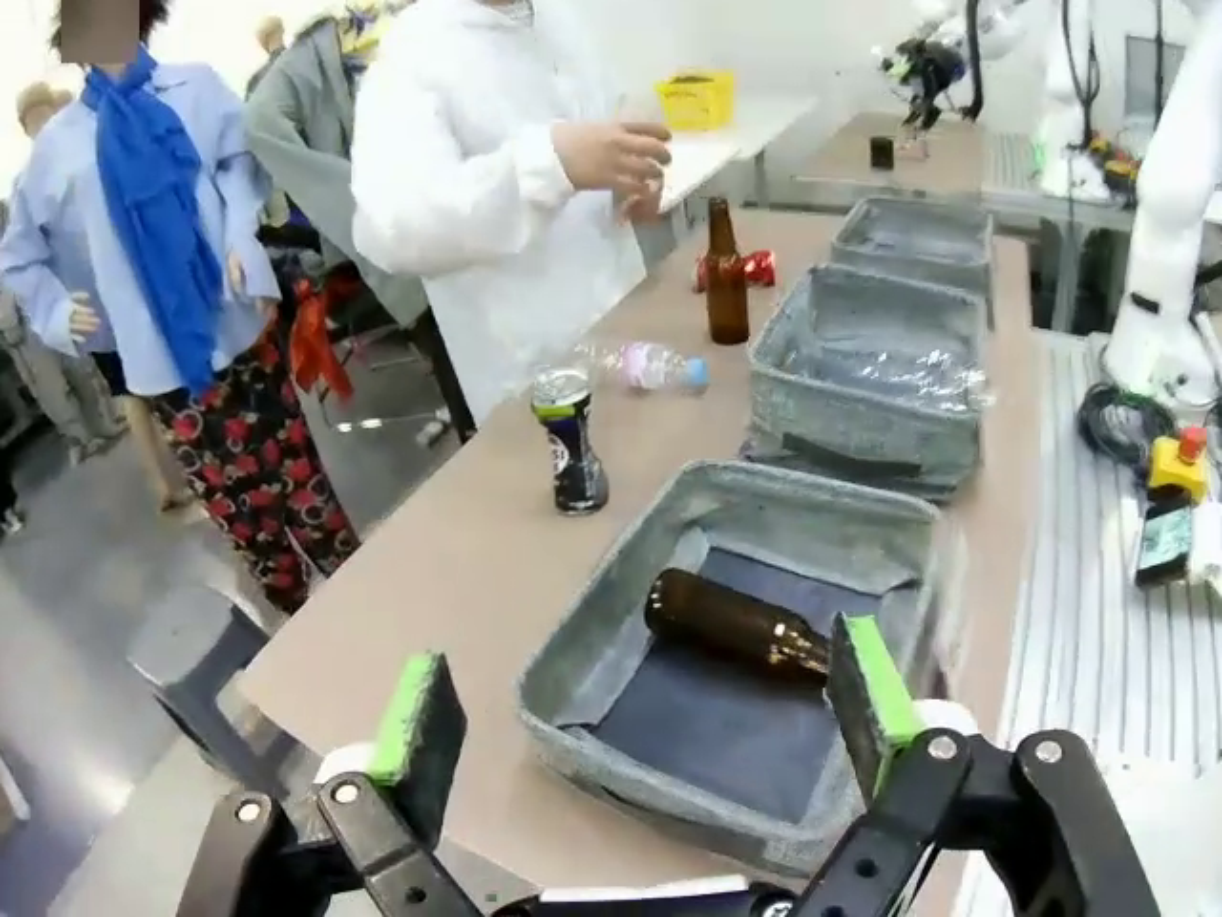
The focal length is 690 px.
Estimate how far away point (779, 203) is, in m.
3.56
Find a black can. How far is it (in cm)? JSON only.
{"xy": [562, 390], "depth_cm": 60.0}
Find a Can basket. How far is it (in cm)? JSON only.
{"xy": [697, 96], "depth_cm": 219.2}
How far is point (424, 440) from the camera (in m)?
2.50
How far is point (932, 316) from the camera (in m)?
0.76
